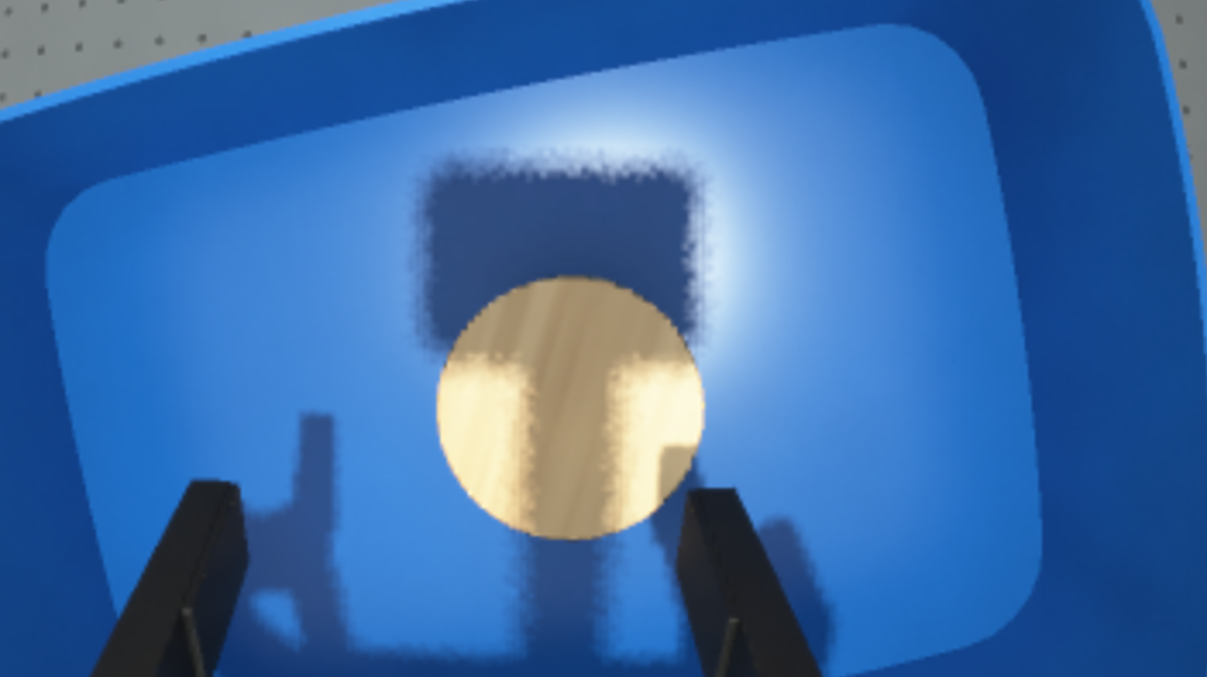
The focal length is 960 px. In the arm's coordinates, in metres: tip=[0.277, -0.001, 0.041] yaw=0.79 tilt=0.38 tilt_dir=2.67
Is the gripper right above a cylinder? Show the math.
Cylinder: pixel (569, 407)
Where the gripper would land: (496, 460)
Gap right in the picture ≈ 0.016 m
Gap up in the picture ≈ 0.011 m
Picture right, in the arm's axes = (cos(yaw), sin(yaw)) = (cos(0.79), sin(0.79)) = (0.704, 0.710)
Picture up, in the arm's axes = (-sin(yaw), cos(yaw)) = (-0.710, 0.704)
Move = gap right * picture right + gap up * picture up = 0.016 * (0.704, 0.710) + 0.011 * (-0.710, 0.704) = (0.003, 0.019) m
Goal = tip + move = (0.277, -0.001) + (0.003, 0.019) = (0.280, 0.018) m
Length of the move = sqrt(0.003^2 + 0.019^2) = 0.019 m
Lined up (within 0.02 m)? 0.019 < 0.02, so yes
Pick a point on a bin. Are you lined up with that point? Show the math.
Bin: pixel (686, 139)
Where the gripper would land: (496, 460)
Gap right in the picture ≈ 0.042 m
Gap up in the picture ≈ 0.071 m
Picture right, in the arm's axes = (cos(yaw), sin(yaw)) = (cos(0.79), sin(0.79)) = (0.704, 0.710)
Picture up, in the arm's axes = (-sin(yaw), cos(yaw)) = (-0.710, 0.704)
Move = gap right * picture right + gap up * picture up = 0.042 * (0.704, 0.710) + 0.071 * (-0.710, 0.704) = (-0.021, 0.080) m
Goal = tip + move = (0.277, -0.001) + (-0.021, 0.080) = (0.256, 0.079) m
Length of the move = sqrt((-0.021)^2 + 0.080^2) = 0.083 m
Lined up (within 0.02 m)? 0.083 >= 0.02, so no
